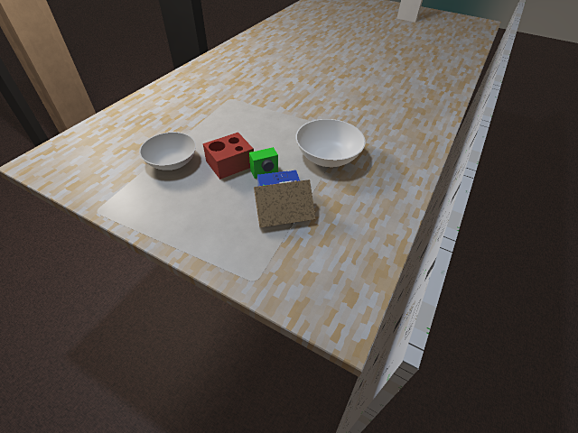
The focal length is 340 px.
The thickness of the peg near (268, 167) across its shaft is 0.028 m.
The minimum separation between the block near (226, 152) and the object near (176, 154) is 0.019 m.
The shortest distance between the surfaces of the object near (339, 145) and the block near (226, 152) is 0.108 m.
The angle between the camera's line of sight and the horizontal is 48°.
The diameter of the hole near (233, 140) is 0.027 m.
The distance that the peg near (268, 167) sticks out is 0.012 m.
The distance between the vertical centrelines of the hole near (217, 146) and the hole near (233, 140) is 0.045 m.
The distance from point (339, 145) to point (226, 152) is 0.306 m.
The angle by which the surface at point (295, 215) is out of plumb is 49°.
